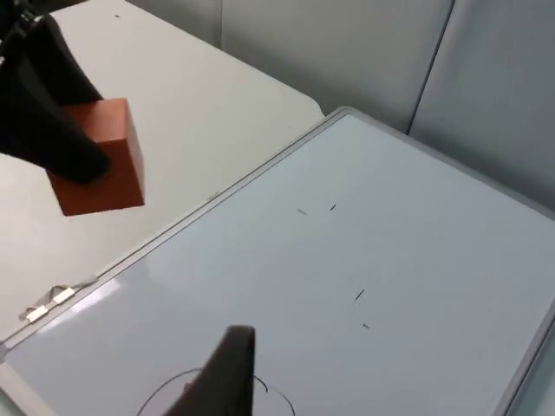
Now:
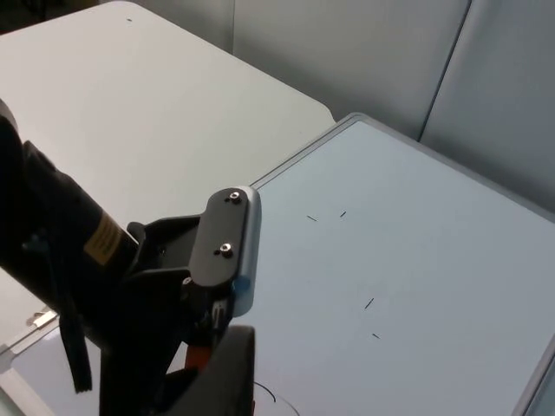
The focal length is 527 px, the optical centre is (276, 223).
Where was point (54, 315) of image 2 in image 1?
[46, 309]
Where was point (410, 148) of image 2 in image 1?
[398, 141]
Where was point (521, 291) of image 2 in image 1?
[508, 281]
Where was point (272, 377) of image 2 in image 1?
[265, 368]
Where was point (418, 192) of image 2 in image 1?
[406, 185]
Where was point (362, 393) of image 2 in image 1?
[352, 382]
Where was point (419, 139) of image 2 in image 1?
[408, 132]
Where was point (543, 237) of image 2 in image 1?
[529, 227]
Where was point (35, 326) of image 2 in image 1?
[28, 321]
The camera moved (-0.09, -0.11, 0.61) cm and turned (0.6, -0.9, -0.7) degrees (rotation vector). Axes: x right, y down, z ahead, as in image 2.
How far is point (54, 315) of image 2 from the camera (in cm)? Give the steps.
In image 1: (46, 309)
Lens distortion: small
Without the rotation = (46, 309) rotated by (-0.6, 0.9, 0.7) degrees = (54, 311)
Disparity in y = 311 - 315 = -4 px, too small to triangulate
Depth by eye: about 51.2 cm
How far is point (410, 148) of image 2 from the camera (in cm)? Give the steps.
In image 1: (398, 141)
Lens distortion: small
Without the rotation = (398, 141) rotated by (-0.6, 0.9, 0.7) degrees = (408, 148)
Disparity in x = 408 - 410 = -2 px, too small to triangulate
Depth by eye: about 77.1 cm
